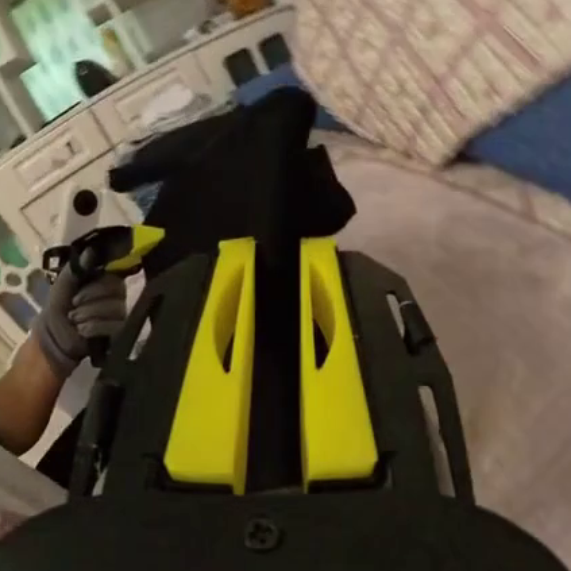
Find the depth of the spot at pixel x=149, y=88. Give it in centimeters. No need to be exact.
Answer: About 154 cm from the camera.
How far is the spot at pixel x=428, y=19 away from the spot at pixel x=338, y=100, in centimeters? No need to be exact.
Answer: Roughly 39 cm in a straight line.
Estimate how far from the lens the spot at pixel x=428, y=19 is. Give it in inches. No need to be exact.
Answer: I'd say 24 in.
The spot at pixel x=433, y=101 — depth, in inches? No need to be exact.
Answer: Looks like 26 in.
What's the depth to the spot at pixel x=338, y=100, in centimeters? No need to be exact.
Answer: 97 cm, roughly.
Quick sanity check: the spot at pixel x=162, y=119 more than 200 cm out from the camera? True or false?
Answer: false
